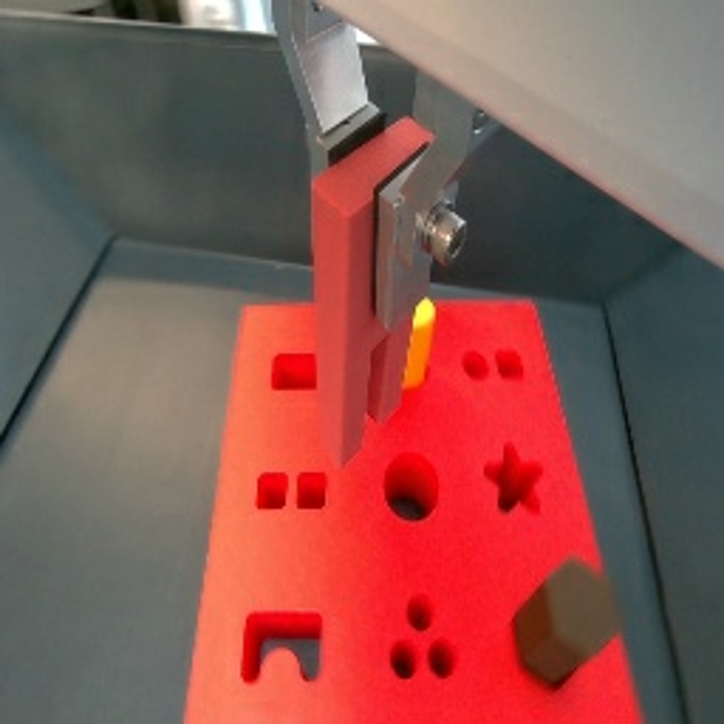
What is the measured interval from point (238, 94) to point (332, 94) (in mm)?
283

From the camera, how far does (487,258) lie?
1.333ft

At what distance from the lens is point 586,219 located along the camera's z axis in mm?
375

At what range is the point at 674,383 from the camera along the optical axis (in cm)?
33.4

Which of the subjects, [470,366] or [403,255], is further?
[470,366]

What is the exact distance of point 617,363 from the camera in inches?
14.82

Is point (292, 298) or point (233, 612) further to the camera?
point (292, 298)

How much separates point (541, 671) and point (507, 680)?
0.017m

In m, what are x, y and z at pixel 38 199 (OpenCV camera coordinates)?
(-0.296, -0.115, 0.410)

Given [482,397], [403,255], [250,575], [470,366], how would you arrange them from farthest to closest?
[470,366], [482,397], [250,575], [403,255]

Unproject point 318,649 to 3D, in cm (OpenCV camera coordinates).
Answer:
(-2.2, 13.3, 27.0)

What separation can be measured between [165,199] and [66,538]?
24.2 cm

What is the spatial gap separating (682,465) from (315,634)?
0.268m

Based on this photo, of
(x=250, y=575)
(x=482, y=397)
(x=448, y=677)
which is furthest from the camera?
(x=482, y=397)

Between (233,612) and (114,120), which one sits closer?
(233,612)

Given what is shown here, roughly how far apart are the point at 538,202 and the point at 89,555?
0.406 meters

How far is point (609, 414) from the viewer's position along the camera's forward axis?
359mm

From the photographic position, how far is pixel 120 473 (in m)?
0.334

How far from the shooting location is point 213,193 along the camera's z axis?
41.4 cm

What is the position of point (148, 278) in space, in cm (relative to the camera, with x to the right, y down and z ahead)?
(-19.9, -6.1, 42.7)

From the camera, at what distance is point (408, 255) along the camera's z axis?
122mm

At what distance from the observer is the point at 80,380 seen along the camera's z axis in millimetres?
373

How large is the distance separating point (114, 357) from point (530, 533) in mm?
346
